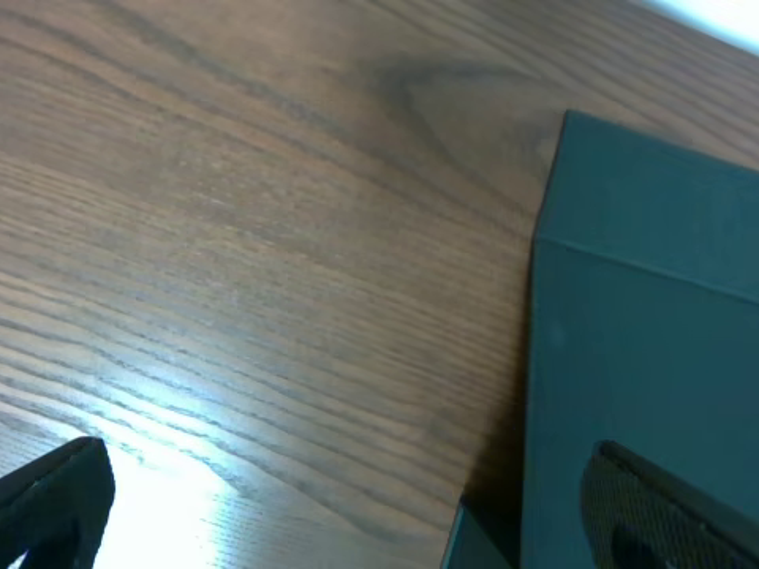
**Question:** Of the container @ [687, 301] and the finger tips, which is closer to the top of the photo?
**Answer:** the container @ [687, 301]

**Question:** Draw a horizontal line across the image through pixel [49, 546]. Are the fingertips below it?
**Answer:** no

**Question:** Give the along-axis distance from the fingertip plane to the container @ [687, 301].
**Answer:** approximately 204mm

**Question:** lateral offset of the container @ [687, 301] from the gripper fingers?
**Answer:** right 210mm

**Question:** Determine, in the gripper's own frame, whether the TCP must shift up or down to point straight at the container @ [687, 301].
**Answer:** down

